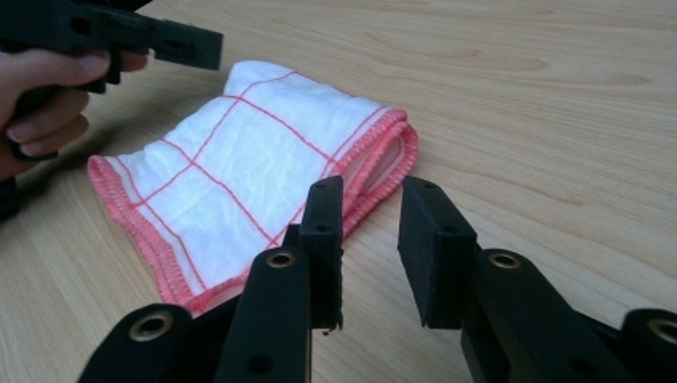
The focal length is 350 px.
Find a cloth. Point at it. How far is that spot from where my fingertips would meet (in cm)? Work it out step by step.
Where the fingertips would meet: at (365, 211), depth ≈ 11.2 cm
Cloth: at (203, 195), depth ≈ 18.7 cm
Ahead = object depth - fingertip depth = 18.7 - 11.2 = 7.5 cm
Right of the fingertips ≈ -8.1 cm
Down from the fingertips ≈ -0.4 cm
Distance = sqrt(ahead^2 + right^2 + down^2) = sqrt(7.5^2 + (-8.1)^2 + (-0.4)^2) = 11.0 cm
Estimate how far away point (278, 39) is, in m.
0.319
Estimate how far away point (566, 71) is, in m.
0.201
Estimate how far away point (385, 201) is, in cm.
17.2
